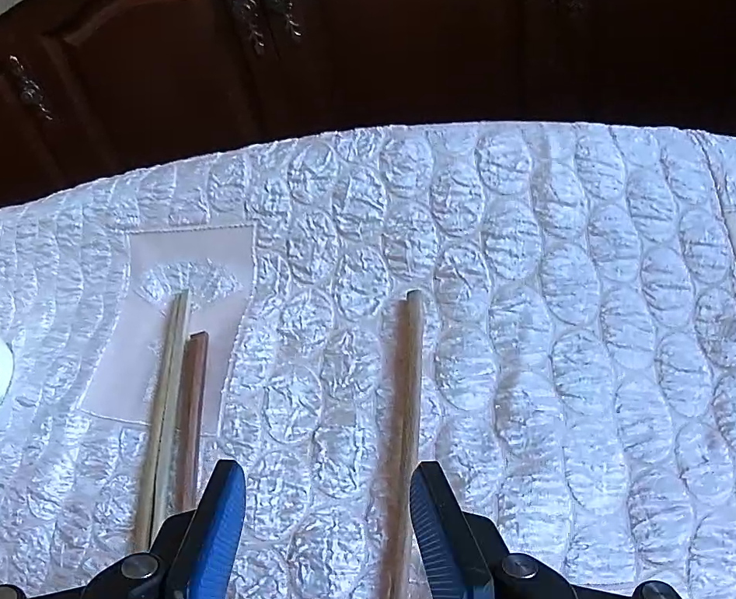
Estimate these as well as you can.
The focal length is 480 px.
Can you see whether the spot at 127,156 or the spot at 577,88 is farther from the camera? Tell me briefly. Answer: The spot at 127,156 is further away.
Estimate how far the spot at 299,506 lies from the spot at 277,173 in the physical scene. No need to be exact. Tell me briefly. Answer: Just about 8 inches.
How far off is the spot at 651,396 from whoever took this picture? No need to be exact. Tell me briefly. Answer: It's about 8 inches away.
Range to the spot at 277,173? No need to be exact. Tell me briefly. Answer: 11 inches or so.
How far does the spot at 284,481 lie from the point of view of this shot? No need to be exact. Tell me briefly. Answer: Roughly 8 inches.
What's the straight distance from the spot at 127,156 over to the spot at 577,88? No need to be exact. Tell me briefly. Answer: Somewhere around 29 inches.
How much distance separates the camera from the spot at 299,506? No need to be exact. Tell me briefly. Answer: 8 inches.
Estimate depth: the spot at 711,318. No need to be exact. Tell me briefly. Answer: 8 inches, roughly.
